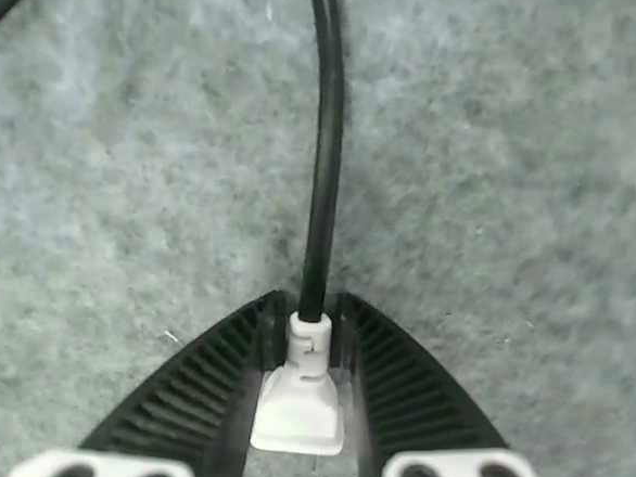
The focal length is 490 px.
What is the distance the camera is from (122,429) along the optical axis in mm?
83

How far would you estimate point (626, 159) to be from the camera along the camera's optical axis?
0.346 ft

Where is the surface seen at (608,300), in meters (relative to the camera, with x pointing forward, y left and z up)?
(0.119, -0.071, -0.015)

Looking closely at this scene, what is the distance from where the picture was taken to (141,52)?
9.9 centimetres

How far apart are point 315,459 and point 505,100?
109 millimetres

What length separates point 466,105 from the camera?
10.2cm

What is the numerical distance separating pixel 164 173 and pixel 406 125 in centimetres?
5.4

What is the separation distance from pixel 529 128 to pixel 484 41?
21 millimetres

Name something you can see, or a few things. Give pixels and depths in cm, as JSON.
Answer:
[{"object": "white plug", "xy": [297, 405], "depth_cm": 12.0}]

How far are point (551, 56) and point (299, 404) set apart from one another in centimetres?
9.5

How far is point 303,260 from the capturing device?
0.12m

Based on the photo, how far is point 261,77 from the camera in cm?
10.1

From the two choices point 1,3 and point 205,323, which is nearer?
point 1,3

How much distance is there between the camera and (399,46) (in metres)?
0.10

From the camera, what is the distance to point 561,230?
11.2 cm

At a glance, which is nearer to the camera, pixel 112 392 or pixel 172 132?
pixel 172 132

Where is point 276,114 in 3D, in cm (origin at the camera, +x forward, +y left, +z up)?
(10.4, 0.9, 2.6)
